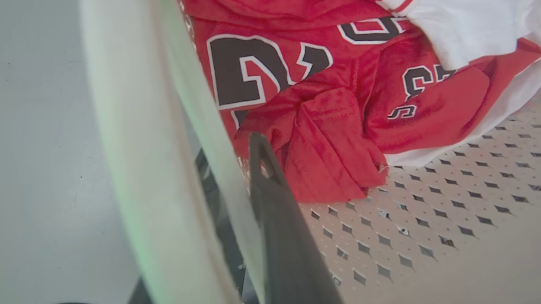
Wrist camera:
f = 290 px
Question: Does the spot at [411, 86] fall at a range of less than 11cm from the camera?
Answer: No.

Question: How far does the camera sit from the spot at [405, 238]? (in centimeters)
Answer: ~17.1cm.

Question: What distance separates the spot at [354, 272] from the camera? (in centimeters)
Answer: ~15.7cm.

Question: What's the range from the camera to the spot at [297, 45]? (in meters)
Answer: ~0.176m.

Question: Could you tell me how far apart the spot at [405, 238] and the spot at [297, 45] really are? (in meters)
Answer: ~0.129m.

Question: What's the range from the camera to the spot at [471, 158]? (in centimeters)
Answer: ~20.8cm.

